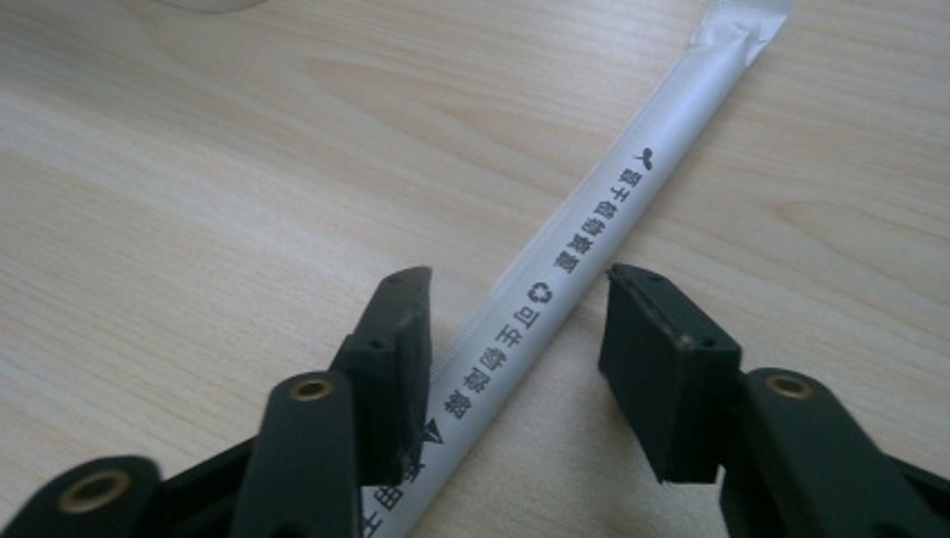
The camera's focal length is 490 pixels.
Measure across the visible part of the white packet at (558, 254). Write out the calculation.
Actual size ≈ 1.7 cm
Opposite edges: (536, 238), (592, 279)
Apparent size = √((592 - 536)² + (279 - 238)²) = 69 px
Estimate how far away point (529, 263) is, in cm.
11.7
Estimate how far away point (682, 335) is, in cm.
6.9
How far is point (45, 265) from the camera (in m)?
0.128
